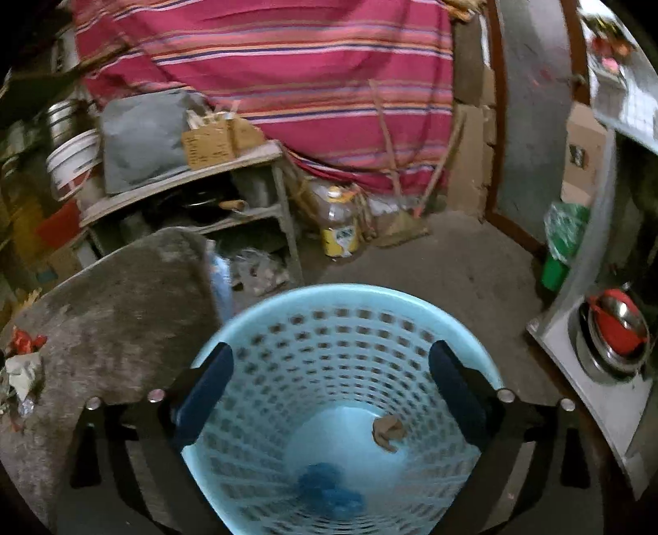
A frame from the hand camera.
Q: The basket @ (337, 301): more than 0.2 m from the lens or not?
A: yes
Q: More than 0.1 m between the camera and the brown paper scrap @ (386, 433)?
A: yes
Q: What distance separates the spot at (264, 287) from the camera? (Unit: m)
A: 1.032 m
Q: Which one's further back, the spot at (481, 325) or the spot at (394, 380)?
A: the spot at (481, 325)
